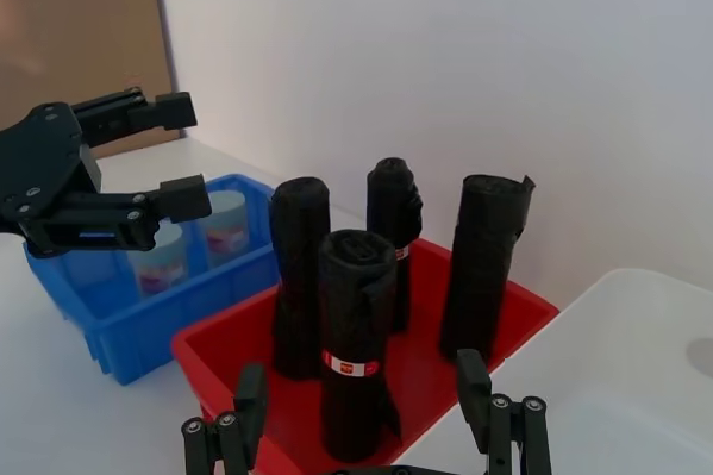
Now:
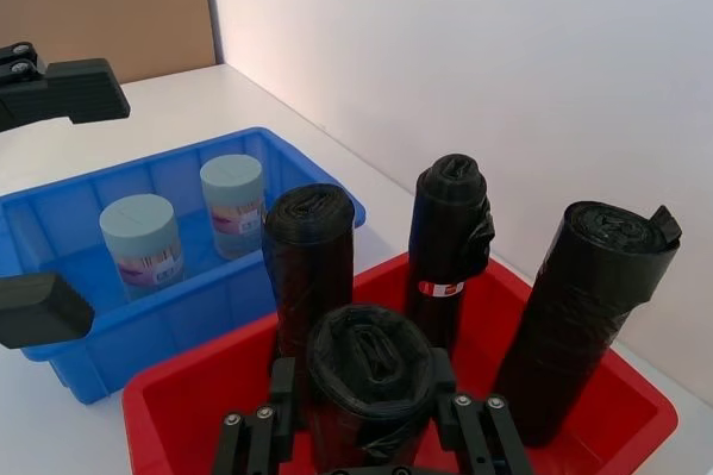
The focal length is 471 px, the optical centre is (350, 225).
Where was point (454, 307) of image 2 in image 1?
[405, 269]
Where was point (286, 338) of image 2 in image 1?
[289, 290]
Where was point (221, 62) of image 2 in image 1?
[185, 136]
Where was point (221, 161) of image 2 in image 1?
[211, 195]
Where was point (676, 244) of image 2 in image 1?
[532, 188]
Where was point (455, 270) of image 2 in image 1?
[400, 233]
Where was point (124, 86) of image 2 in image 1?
[99, 160]
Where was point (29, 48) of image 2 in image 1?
[139, 89]
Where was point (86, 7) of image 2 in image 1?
[67, 95]
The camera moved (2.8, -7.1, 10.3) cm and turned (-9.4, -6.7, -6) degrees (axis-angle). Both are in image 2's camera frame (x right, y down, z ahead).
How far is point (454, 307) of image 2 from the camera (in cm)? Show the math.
Match in image 1: (405, 269)
Lens distortion: small
With the camera's turn undone = (405, 269) rotated by (9.4, 6.7, 6) degrees = (461, 200)
Disparity in y = 200 - 307 = -107 px
Pixels from centre = 200 - 225 = -25 px
Depth = (focal length · move down - pixels from centre · move ahead) / disparity = (471 · (-7.1) - (-25) · 10.3) / (-107) = (-3344.1 - (-257.5)) / (-107) = -3086.6 / (-107) = 28.8 cm
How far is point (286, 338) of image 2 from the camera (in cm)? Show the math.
Match in image 1: (289, 290)
Lens distortion: small
With the camera's turn undone = (289, 290) rotated by (9.4, 6.7, 6) degrees = (342, 208)
Disparity in y = 208 - 338 = -130 px
Pixels from centre = 208 - 225 = -17 px
Depth = (focal length · move down - pixels from centre · move ahead) / disparity = (471 · (-7.1) - (-17) · 10.3) / (-130) = (-3344.1 - (-175.1)) / (-130) = -3169 / (-130) = 24.4 cm
